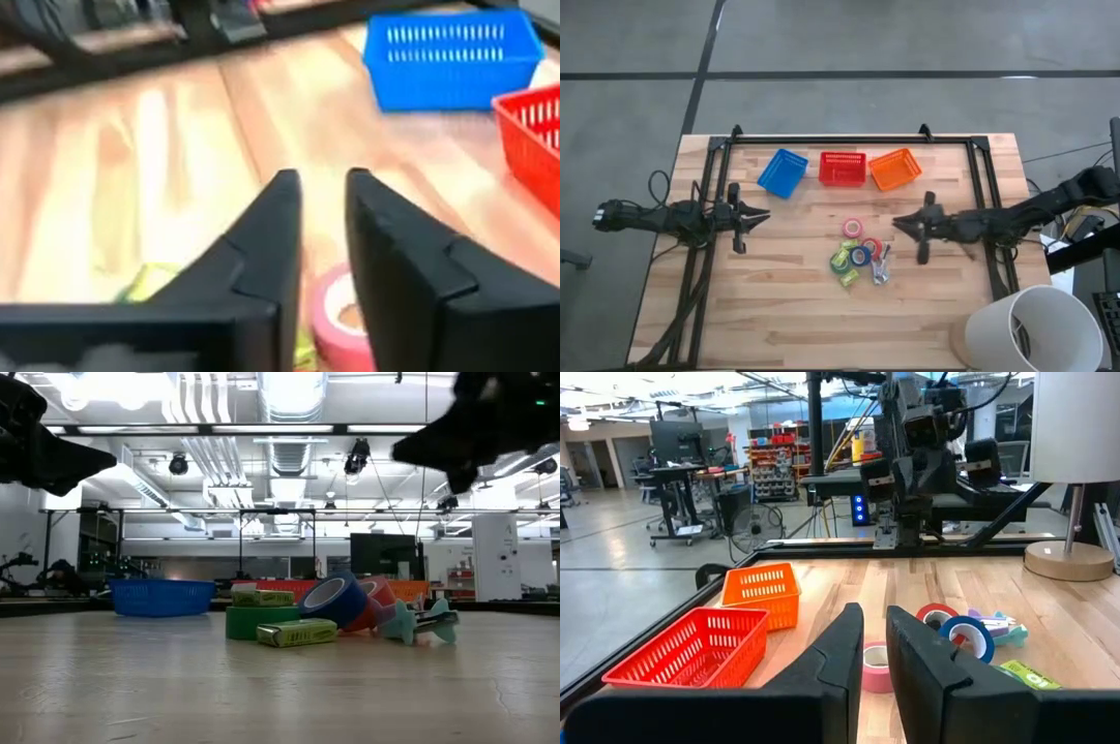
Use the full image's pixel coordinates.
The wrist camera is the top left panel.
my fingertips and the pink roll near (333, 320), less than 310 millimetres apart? Yep.
